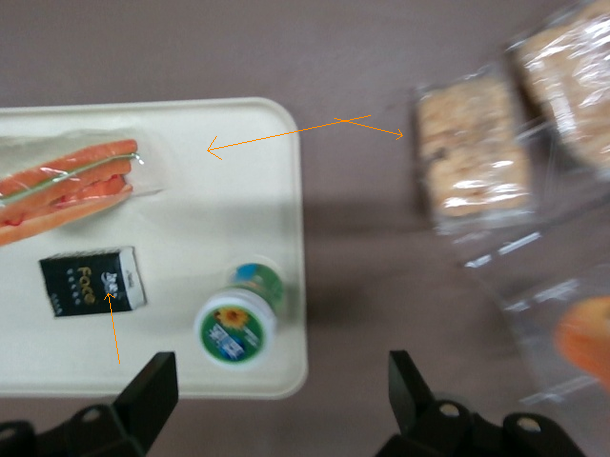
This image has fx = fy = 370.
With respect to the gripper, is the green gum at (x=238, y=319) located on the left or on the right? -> left
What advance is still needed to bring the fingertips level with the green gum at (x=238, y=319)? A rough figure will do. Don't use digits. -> four inches
